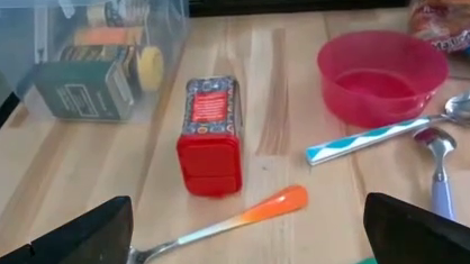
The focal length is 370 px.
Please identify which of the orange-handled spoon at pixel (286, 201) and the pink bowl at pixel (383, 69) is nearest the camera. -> It's the orange-handled spoon.
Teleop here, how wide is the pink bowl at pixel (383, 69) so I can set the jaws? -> roughly 11.6 cm
